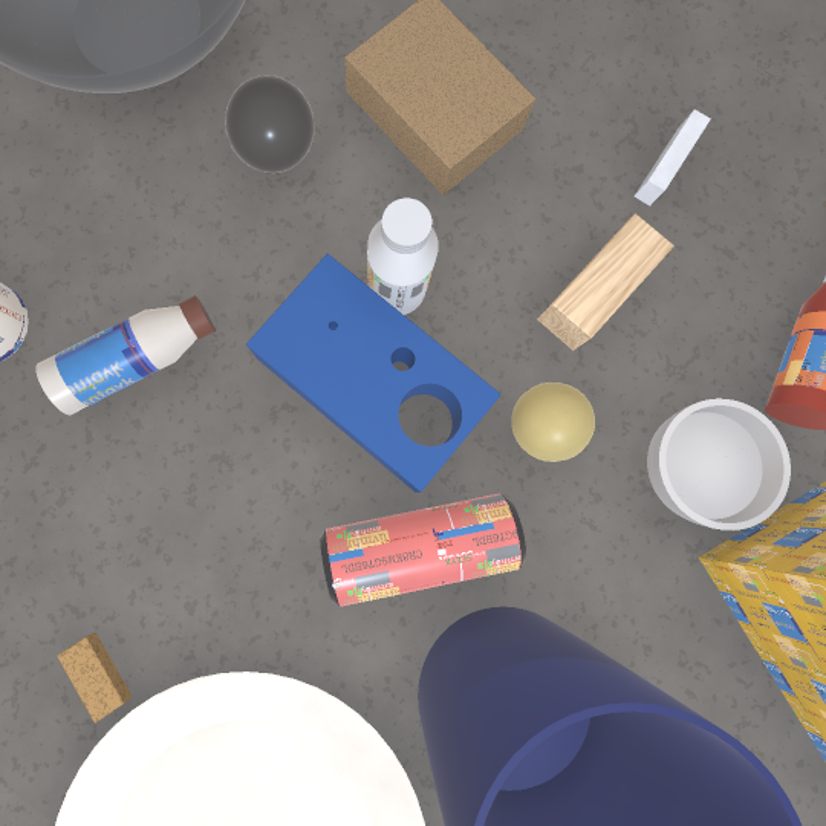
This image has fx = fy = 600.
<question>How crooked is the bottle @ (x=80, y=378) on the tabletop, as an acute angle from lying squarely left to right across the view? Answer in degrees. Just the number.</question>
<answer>29</answer>
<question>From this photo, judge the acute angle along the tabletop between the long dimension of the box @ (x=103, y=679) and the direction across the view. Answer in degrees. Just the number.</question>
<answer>56</answer>
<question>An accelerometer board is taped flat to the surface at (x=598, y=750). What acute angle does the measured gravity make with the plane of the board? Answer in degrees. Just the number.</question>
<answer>1</answer>
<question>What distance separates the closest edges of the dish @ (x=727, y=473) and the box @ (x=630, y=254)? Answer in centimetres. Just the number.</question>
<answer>8.3</answer>
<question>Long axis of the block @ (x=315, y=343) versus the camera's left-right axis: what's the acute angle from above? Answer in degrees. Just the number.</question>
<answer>40</answer>
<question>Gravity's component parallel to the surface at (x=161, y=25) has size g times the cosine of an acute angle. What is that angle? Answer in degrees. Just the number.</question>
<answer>90</answer>
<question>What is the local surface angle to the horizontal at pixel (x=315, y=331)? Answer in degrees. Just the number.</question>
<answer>0</answer>
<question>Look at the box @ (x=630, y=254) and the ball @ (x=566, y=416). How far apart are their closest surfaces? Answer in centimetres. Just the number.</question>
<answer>3.6</answer>
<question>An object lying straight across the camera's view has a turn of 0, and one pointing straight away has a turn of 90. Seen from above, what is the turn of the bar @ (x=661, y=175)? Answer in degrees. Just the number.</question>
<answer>57</answer>
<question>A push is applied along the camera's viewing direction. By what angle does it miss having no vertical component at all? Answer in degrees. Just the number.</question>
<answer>81</answer>
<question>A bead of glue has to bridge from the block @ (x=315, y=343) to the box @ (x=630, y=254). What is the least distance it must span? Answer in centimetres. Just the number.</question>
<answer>7.6</answer>
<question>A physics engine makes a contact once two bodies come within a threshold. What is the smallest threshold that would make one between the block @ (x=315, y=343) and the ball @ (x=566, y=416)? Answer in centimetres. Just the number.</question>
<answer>1.5</answer>
